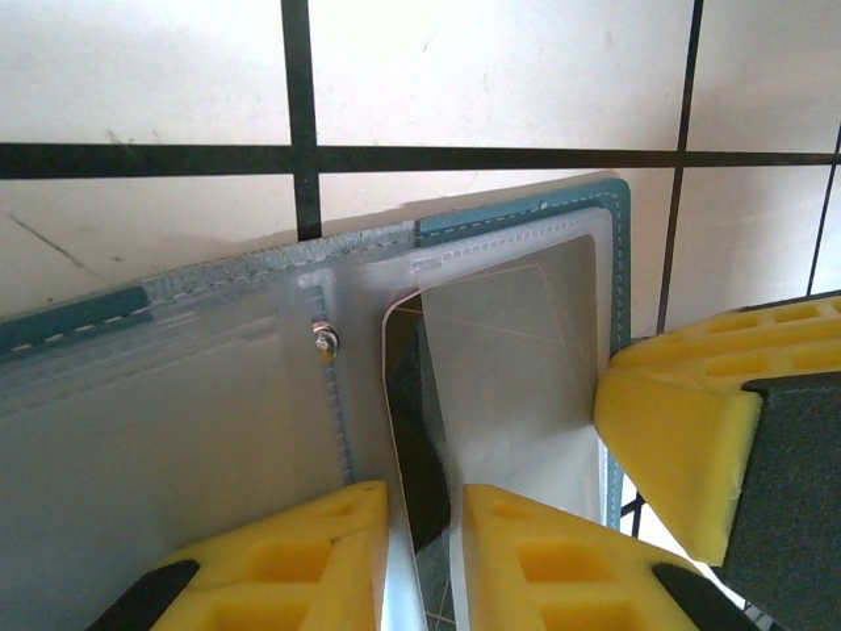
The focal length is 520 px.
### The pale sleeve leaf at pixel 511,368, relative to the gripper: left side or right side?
My answer: right.

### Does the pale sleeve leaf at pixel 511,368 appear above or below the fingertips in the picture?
In the picture, the pale sleeve leaf at pixel 511,368 is above the fingertips.

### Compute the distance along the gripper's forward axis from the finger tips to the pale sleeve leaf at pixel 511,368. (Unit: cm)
Roughly 2.2 centimetres ahead of the tips.

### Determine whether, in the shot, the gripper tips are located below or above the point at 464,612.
The gripper tips appear above the point at 464,612 in the shot.

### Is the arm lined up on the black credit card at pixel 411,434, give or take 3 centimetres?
Yes.

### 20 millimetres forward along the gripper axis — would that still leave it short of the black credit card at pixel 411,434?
No.

